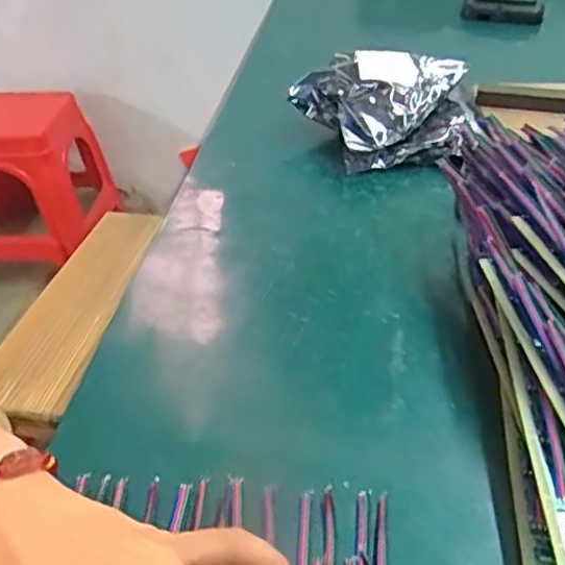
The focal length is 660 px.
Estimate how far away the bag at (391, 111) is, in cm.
59.0
